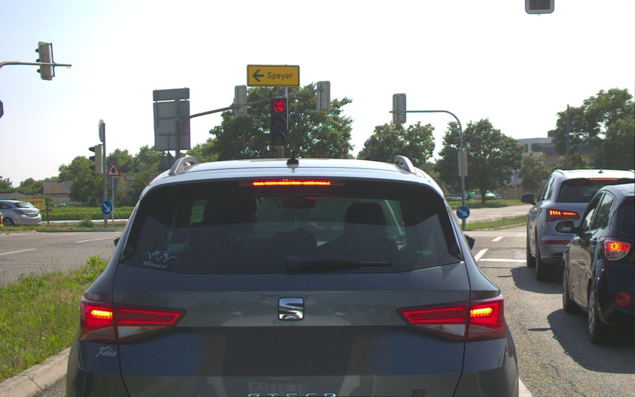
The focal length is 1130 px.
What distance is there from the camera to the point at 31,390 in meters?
7.83

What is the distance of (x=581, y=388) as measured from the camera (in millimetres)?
8319

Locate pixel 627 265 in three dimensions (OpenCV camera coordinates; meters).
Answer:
(2.75, 0.62, 9.97)

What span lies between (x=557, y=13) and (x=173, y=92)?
30391mm

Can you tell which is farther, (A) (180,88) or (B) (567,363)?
(A) (180,88)

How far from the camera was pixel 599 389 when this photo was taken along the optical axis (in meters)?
8.20

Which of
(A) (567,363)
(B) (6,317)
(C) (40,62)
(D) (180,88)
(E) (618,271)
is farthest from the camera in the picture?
(D) (180,88)

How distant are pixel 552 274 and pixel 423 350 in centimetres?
1283

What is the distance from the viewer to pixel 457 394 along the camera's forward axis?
13.1 ft

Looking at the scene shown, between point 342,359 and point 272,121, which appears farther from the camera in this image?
point 272,121

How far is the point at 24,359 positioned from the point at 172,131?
4486cm

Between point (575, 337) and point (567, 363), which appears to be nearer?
point (567, 363)

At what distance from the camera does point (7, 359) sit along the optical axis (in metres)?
8.44

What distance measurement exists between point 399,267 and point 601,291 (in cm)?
712

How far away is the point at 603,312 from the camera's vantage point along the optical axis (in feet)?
33.8

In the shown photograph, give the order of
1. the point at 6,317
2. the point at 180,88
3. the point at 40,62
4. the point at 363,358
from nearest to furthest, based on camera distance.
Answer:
the point at 363,358
the point at 6,317
the point at 40,62
the point at 180,88

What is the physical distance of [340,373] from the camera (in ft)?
13.3

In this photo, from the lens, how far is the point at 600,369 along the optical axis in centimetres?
914

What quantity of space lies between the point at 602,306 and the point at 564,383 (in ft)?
6.47

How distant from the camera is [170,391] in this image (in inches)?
156

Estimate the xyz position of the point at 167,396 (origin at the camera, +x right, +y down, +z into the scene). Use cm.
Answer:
(-52, 70, 395)

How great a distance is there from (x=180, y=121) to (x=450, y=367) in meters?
49.3

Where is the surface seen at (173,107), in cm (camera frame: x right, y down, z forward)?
(-664, -406, 5285)
